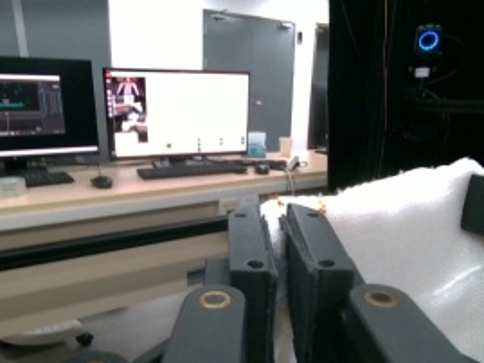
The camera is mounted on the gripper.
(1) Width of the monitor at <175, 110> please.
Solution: Around 1.2 ft, I'd say.
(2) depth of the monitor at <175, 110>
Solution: Estimated at 5.3 ft.
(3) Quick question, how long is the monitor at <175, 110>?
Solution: I'd put the monitor at <175, 110> at 1.9 ft.
